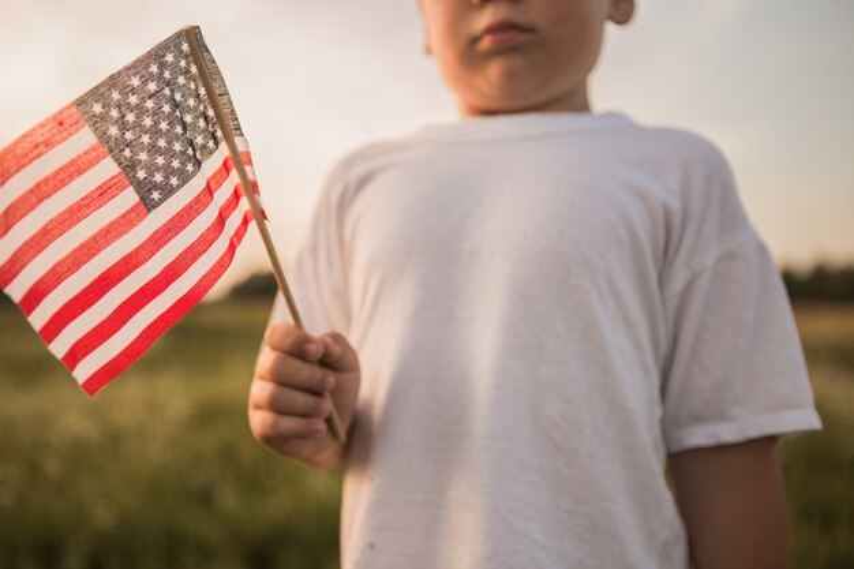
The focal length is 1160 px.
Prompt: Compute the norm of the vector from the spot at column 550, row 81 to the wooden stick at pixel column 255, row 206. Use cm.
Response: 18.2

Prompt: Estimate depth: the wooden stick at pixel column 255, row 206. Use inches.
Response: 23.5

